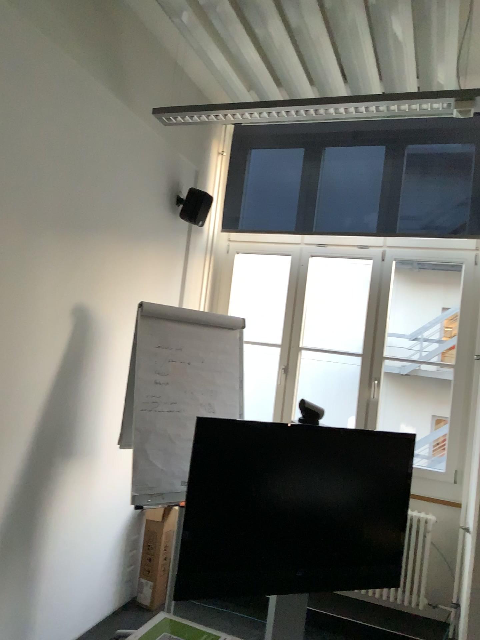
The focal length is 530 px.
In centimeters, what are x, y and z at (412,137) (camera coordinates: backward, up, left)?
(-386, 127, -126)

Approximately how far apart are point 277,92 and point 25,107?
1.67 m

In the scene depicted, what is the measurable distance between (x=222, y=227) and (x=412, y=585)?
2896 millimetres

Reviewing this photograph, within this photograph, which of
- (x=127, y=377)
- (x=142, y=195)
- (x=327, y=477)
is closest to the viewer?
(x=327, y=477)

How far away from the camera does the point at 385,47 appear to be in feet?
8.71

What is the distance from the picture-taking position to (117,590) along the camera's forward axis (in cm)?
335

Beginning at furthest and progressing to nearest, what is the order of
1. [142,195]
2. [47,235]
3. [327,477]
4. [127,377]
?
[142,195] > [127,377] > [327,477] > [47,235]

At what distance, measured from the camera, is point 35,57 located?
91.1 inches

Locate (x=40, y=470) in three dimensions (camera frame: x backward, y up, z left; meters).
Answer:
(-2.58, -0.76, 0.97)

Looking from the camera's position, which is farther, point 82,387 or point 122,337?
point 122,337

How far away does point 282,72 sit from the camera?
3127 mm

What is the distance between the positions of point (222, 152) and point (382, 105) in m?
1.69

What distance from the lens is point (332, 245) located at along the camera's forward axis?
13.3ft

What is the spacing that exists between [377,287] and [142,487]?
7.05ft

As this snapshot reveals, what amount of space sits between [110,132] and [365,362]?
7.66 feet

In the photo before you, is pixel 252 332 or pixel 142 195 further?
pixel 252 332

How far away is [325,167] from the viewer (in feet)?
13.6

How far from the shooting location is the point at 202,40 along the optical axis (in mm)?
2824

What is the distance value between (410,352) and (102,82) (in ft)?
8.67

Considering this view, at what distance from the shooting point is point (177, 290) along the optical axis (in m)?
3.76

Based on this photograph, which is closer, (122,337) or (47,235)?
(47,235)

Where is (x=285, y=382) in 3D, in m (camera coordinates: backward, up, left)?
(-4.18, -0.55, -0.36)

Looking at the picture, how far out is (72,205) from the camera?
265 centimetres
